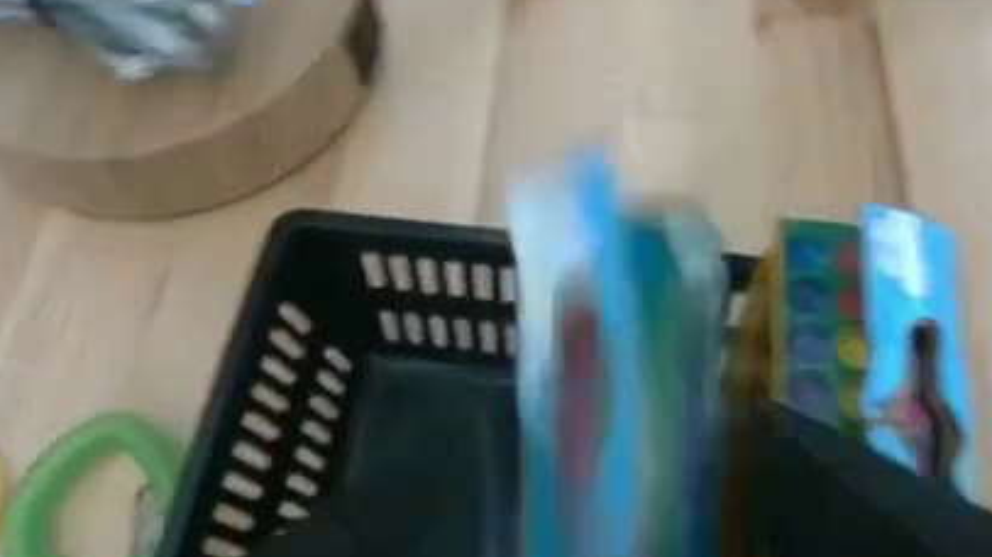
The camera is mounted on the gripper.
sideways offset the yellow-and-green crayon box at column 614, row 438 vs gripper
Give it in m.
left: 0.003m
